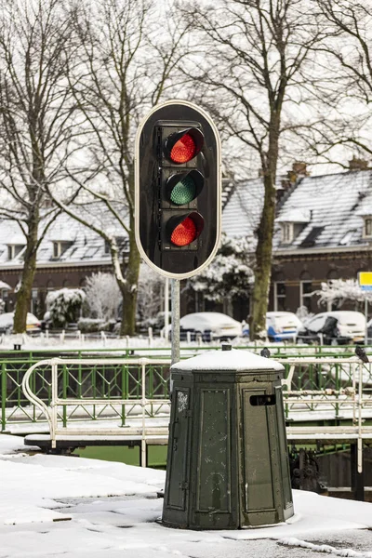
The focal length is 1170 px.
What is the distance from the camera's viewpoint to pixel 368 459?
22641 mm

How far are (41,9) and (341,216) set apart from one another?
92.4ft

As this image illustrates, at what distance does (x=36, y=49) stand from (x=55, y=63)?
103 centimetres

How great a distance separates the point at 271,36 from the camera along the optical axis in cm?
3581

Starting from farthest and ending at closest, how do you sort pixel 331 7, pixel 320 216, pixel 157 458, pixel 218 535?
pixel 320 216
pixel 331 7
pixel 157 458
pixel 218 535

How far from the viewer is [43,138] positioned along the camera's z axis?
40812 mm

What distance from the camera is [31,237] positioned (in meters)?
45.3

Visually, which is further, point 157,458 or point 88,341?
point 88,341

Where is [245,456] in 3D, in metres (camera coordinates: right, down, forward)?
(0.44, 1.33, 8.74)

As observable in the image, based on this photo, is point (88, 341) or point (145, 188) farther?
point (88, 341)

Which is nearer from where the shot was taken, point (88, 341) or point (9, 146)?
point (9, 146)

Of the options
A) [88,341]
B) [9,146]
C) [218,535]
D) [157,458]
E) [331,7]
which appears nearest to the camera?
[218,535]

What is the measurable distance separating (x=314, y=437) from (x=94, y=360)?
388 cm

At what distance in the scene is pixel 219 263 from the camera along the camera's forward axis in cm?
6347

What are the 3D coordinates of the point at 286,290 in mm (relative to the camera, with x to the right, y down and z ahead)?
(5716, 659, 66000)

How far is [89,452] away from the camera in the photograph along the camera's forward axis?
19.5 m

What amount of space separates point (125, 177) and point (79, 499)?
30364mm

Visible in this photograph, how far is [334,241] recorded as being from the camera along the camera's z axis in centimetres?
6262

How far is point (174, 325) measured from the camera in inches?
394

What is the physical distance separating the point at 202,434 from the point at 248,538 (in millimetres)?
872

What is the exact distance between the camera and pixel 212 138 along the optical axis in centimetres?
966

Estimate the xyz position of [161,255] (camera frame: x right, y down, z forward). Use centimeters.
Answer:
(-20, -19, 938)

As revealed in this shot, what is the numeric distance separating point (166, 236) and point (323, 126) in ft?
81.0
